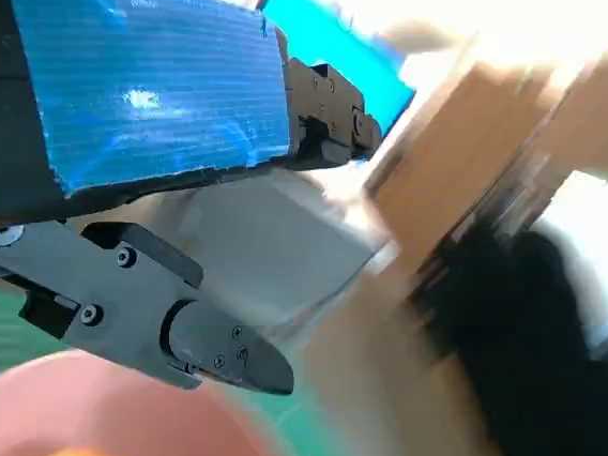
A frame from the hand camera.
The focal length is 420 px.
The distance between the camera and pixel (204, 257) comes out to 41.6in.
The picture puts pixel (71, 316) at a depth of 3.1in.
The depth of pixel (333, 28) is 48.8in.
